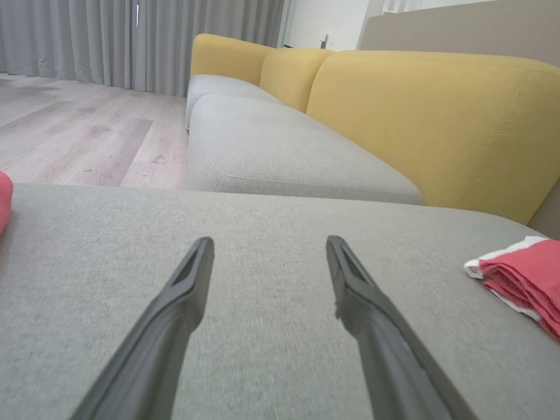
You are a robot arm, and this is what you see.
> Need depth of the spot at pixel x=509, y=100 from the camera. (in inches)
24.8 inches.
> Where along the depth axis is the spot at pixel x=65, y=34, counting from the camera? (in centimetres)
276.0 centimetres.
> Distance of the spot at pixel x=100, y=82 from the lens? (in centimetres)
303.1 centimetres.
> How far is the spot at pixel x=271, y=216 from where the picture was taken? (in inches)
13.3 inches.
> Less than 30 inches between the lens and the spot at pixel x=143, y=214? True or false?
True.
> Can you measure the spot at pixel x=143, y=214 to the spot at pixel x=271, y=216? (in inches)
5.5 inches.
